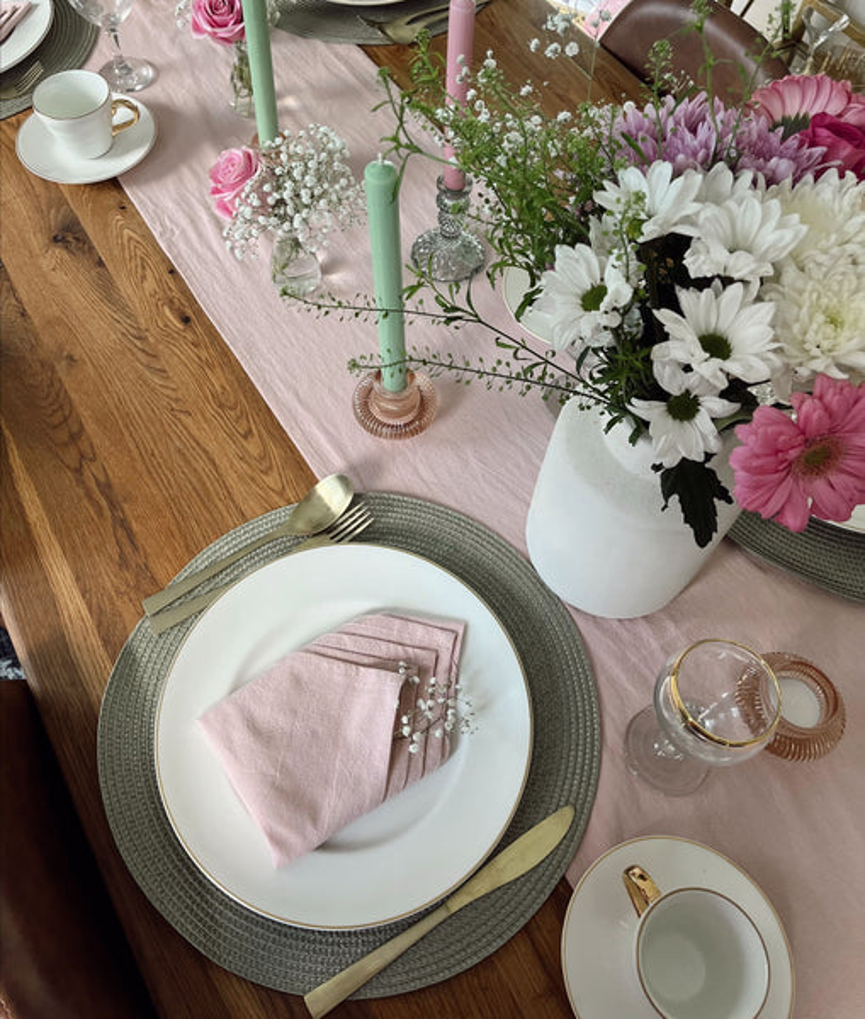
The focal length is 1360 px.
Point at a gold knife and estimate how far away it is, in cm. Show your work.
Location: (457, 900)
Edge pixels: (311, 1009), (573, 816)
Span in the image = sqrt((573 - 311)**2 + (1009 - 816)**2) = 325 px
True span ~ 23.1 cm
Depth = focal length * true span / span in the image = 1360 * 23.1 / 325 = 96.7 cm
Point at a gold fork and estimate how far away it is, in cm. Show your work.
Location: (209, 596)
Edge pixels: (150, 627), (371, 513)
Span in the image = sqrt((371 - 150)**2 + (627 - 513)**2) = 249 px
True span ~ 20.3 cm
Depth = focal length * true span / span in the image = 1360 * 20.3 / 249 = 110.9 cm
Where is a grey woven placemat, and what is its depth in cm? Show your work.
Location: (539, 800)
Edge pixels: (148, 895), (580, 641)
Span in the image = sqrt((580 - 148)**2 + (895 - 641)**2) = 501 px
True span ~ 37.3 cm
Depth = focal length * true span / span in the image = 1360 * 37.3 / 501 = 101.3 cm
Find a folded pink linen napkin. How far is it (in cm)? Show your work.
Location: (339, 726)
Edge pixels: (243, 804), (464, 627)
Span in the image = sqrt((464 - 243)**2 + (804 - 627)**2) = 283 px
True span ~ 20.5 cm
Depth = focal length * true span / span in the image = 1360 * 20.5 / 283 = 98.5 cm
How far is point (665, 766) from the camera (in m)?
1.027
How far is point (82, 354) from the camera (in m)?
1.233
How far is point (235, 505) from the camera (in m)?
1.148
